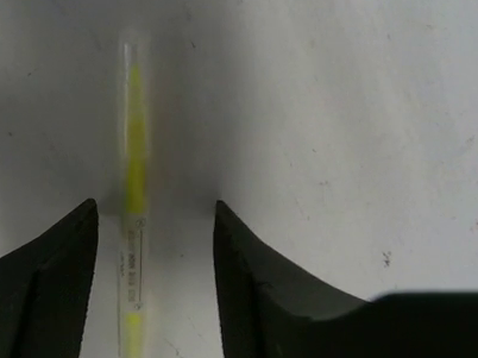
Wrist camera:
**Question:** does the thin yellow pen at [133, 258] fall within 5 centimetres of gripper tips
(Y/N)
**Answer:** Y

